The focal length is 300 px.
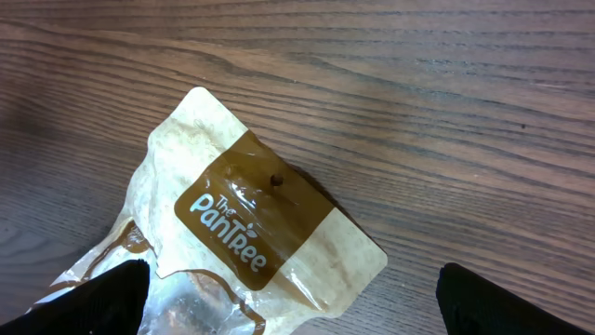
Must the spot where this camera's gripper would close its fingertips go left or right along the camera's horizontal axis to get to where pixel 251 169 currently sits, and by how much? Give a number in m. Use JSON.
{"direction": "left", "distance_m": 0.025}

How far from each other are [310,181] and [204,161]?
6.5 centimetres

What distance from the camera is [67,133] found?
0.221 meters

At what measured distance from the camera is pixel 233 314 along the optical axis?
17.8 centimetres

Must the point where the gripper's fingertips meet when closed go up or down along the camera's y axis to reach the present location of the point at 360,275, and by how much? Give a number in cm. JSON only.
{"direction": "down", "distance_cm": 3.0}

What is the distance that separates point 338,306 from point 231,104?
13.5 centimetres

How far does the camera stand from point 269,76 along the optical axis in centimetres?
17.5

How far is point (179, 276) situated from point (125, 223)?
58 millimetres

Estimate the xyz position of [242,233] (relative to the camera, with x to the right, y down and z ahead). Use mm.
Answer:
(-30, 38, 169)

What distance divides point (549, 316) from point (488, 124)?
11.0cm

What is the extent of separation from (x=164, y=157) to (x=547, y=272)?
0.719 ft

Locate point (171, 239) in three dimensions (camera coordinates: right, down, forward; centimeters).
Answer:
(-7.4, 4.4, 17.9)

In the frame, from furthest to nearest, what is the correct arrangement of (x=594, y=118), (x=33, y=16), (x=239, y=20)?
(x=33, y=16)
(x=239, y=20)
(x=594, y=118)

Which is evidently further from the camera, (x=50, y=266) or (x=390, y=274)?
(x=50, y=266)

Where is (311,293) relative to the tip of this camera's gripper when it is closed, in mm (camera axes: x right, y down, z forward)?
(10, 36, 74)

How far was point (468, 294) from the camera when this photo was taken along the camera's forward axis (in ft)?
0.259

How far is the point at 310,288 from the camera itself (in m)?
0.168

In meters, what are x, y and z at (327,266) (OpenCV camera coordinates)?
(0.019, 0.057, 0.172)

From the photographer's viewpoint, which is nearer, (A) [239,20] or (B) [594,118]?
(B) [594,118]

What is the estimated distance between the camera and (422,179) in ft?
0.527

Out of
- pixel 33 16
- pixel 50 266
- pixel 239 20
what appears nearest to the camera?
pixel 239 20

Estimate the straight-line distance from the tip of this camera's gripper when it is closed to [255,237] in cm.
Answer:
7.7

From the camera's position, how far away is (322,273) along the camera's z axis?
0.171 metres

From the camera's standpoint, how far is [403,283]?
0.562 ft

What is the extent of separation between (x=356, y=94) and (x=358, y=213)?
0.218 ft

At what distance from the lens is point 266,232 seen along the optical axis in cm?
16.8

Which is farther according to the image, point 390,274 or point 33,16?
point 33,16
